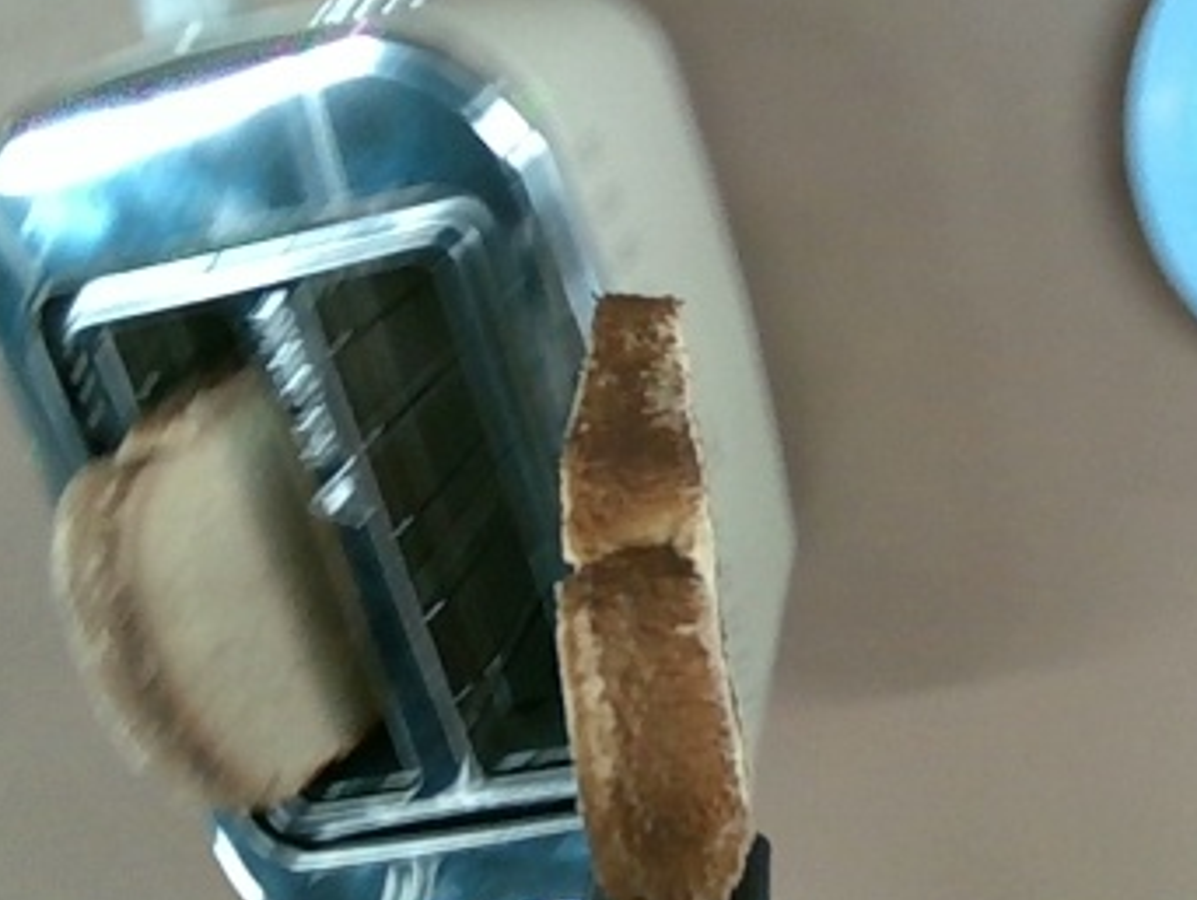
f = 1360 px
Which side of the toaster at (376,194) would you tap to send it away from the middle of the picture, left or right? Answer: right
If the photo were rotated 360 degrees, which side would the toaster at (376,194) end up on, left or right? Answer: left
If you read the image row by row starting at the top edge, which of the toaster at (376,194) or the bread slice at (194,569) comes up first? Answer: the toaster
